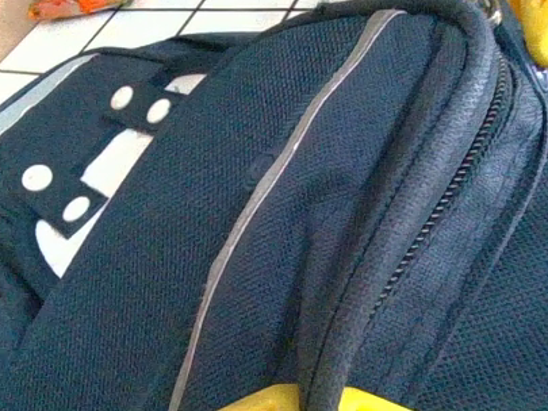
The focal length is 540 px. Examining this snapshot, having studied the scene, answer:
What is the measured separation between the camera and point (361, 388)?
3.67 inches

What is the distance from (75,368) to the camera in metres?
0.157

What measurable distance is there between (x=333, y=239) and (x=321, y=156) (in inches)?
0.89

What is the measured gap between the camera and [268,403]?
3.27 inches

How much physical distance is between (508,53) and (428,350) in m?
0.074

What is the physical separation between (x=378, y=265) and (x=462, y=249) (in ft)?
0.095

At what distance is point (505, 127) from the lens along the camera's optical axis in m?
0.105

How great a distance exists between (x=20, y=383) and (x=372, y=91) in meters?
0.138

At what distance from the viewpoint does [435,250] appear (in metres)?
0.098

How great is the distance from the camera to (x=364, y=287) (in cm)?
7.9

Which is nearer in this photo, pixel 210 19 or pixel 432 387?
pixel 432 387

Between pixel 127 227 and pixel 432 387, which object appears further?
pixel 127 227

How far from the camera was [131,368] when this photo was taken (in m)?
0.148

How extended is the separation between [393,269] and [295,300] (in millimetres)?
29

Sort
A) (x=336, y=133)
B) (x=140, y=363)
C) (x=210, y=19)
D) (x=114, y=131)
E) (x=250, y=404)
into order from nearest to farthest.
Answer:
(x=250, y=404) < (x=336, y=133) < (x=140, y=363) < (x=114, y=131) < (x=210, y=19)

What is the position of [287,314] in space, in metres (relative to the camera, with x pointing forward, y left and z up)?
(0.107, -0.003, -0.022)

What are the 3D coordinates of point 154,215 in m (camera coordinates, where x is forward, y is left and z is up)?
(0.161, 0.035, -0.003)

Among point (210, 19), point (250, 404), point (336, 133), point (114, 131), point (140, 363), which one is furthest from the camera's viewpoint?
point (210, 19)

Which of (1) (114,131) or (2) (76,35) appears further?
(2) (76,35)

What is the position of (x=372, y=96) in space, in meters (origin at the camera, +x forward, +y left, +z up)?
(0.110, -0.020, 0.022)

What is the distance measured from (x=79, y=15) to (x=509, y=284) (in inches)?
22.60

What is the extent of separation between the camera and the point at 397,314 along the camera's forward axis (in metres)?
0.096

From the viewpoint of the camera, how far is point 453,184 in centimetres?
9.5
